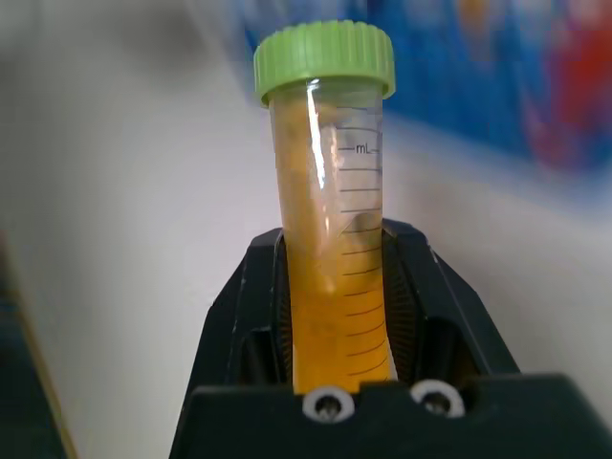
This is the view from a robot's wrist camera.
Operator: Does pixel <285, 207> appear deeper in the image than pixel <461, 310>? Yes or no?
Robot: yes
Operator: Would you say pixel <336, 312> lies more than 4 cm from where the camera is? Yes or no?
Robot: yes
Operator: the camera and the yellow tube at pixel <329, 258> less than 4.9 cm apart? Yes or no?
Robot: no
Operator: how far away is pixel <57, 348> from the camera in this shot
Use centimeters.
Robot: roughly 17.9 cm
